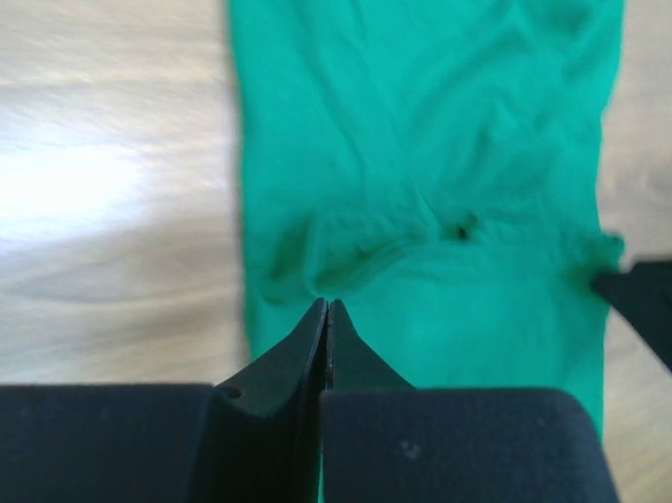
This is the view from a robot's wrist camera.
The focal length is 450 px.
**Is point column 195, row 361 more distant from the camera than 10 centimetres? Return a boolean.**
True

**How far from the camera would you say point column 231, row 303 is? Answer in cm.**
21.1 centimetres.

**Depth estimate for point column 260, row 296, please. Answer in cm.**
20.9 centimetres.

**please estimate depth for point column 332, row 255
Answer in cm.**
21.3 centimetres.

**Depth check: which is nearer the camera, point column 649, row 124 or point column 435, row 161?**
Point column 435, row 161.

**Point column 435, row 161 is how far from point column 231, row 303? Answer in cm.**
12.7 centimetres.

